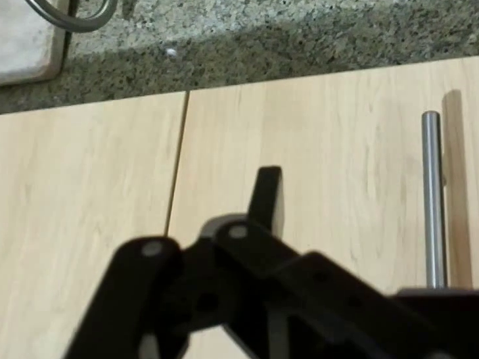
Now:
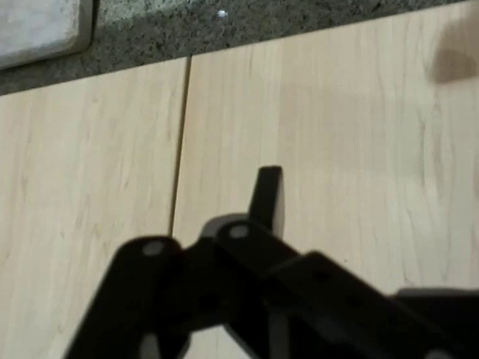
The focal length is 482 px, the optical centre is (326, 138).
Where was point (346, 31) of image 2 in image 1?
[314, 80]
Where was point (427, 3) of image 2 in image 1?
[373, 60]
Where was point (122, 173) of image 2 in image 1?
[124, 181]
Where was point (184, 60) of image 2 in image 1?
[183, 93]
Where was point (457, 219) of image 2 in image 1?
[388, 214]
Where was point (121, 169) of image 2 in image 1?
[123, 178]
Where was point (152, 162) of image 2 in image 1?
[152, 172]
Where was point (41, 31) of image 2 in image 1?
[10, 58]
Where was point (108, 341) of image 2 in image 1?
on the gripper
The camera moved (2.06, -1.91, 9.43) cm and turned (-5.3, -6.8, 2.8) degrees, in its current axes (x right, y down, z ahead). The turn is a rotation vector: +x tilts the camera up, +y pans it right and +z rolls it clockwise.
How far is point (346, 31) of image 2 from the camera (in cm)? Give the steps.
Same point in image 1: (314, 80)
Lens distortion: small
With the camera's turn undone = (314, 80) rotated by (5.3, 6.8, -2.8) degrees = (368, 33)
Shift in x = 368 - 346 = 22 px
Pixels from centre = 368 - 326 = 42 px
Depth = (focal length × move right - pixels from centre × move ahead) / shift = (482 × 2.06 - 42 × 9.43) / 22 = (992.92 - 396.06) / 22 = 596.86 / 22 = 27.1 cm
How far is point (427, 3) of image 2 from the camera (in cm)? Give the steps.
Same point in image 1: (373, 60)
Lens distortion: small
With the camera's turn undone = (373, 60) rotated by (5.3, 6.8, -2.8) degrees = (428, 8)
Shift in y = 8 - 3 = 5 px, too small to triangulate
Estimated depth ≈ 60.2 cm
